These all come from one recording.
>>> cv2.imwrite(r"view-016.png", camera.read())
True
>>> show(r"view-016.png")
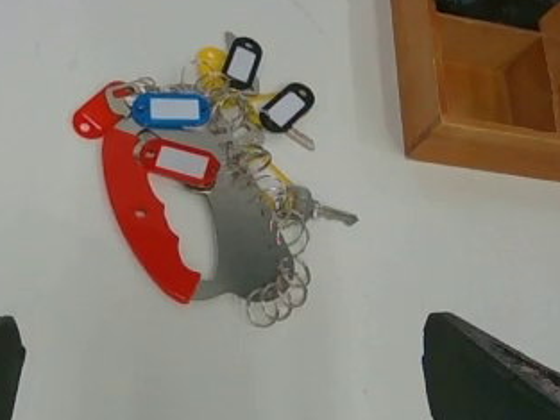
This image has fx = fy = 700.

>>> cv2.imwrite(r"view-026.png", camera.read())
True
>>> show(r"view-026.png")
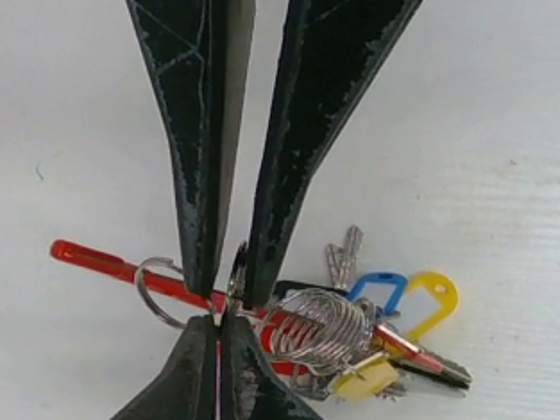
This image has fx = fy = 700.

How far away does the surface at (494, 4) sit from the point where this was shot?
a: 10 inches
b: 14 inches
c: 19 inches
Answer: b
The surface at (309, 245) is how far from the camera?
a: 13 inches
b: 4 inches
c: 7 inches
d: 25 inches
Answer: a
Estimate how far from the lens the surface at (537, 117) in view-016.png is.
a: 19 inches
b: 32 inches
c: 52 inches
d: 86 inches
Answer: a
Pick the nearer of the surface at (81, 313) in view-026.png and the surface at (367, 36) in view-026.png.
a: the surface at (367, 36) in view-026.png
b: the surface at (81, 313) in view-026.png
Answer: a
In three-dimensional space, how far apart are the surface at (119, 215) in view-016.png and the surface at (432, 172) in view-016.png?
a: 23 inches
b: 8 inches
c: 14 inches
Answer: b
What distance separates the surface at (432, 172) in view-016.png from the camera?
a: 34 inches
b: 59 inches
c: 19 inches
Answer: c
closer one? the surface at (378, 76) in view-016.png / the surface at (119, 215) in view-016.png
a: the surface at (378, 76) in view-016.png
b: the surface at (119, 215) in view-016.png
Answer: b
